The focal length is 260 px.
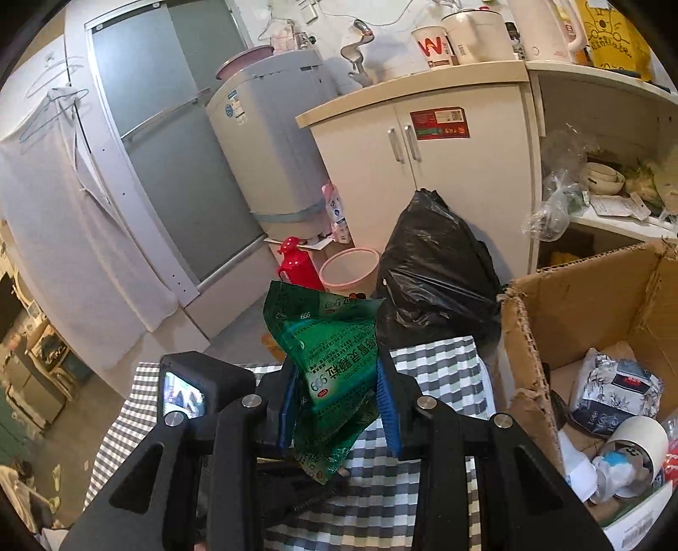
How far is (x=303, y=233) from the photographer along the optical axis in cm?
108.2

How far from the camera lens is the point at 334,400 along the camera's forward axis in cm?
10.0

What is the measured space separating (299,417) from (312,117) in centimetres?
88.1

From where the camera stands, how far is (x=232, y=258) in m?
1.311

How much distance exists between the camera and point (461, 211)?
0.638 meters

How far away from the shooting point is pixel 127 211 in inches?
33.87

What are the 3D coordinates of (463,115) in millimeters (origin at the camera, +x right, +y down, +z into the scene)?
(284, -386, 455)

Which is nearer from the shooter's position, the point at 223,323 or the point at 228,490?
the point at 228,490

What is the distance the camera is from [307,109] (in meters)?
0.856

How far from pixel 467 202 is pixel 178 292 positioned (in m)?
1.274

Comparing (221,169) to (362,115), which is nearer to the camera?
(362,115)

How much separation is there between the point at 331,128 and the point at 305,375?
833mm

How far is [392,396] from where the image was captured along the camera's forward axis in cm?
8.3

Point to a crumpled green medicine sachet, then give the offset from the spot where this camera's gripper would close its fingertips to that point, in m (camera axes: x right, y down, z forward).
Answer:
(330, 360), offset (-0.004, -0.006, -0.026)

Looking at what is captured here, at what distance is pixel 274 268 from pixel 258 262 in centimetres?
11.4

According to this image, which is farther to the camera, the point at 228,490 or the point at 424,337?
the point at 424,337

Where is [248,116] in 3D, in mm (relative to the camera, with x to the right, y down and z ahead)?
(-329, -612, 772)

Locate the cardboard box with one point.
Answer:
(593,305)

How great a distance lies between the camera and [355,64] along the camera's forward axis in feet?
2.496
